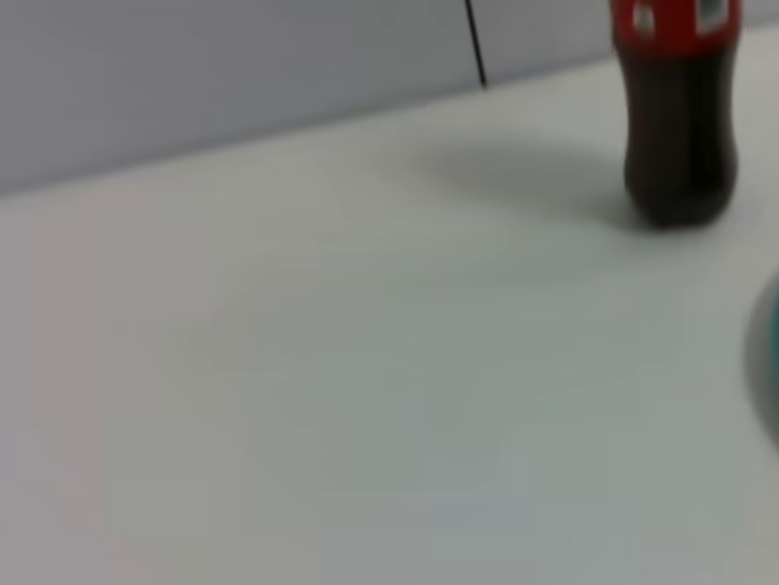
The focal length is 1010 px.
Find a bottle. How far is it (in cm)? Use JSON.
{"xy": [676, 45], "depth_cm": 47.4}
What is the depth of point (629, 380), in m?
0.502
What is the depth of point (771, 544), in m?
0.425
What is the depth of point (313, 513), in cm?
46.7
